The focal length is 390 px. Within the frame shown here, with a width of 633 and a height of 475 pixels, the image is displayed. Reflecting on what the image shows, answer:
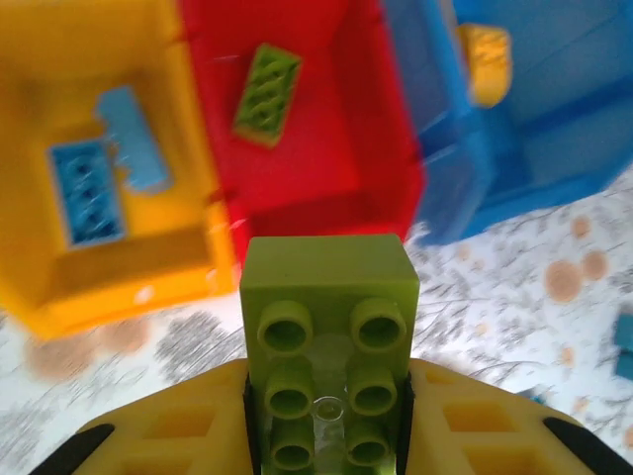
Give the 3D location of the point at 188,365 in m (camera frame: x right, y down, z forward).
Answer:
(-0.092, 0.090, 0.270)

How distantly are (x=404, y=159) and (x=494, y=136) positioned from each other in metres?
0.148

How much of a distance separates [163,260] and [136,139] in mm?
82

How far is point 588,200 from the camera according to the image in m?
0.362

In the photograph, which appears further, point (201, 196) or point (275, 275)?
point (201, 196)

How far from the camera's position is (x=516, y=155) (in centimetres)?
34.0

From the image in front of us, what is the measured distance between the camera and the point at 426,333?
1.031 feet

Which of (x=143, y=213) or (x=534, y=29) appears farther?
(x=534, y=29)

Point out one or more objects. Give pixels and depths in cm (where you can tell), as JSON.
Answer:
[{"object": "red bin", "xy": [326, 168], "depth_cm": 29.9}, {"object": "green lego", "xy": [328, 287], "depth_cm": 6.7}, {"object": "blue bin", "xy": [455, 179], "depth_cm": 22.5}, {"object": "yellow-orange bin", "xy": [119, 272]}]

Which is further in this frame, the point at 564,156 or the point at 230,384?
the point at 564,156

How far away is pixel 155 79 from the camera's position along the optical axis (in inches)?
10.70

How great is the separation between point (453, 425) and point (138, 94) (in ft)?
0.930

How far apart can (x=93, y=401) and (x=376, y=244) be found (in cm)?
26.2

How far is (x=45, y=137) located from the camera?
0.833 feet

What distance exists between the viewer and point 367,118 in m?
0.267

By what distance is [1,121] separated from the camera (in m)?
0.220

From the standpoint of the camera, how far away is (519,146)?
342mm

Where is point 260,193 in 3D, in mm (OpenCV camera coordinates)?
(-44, -33, 285)
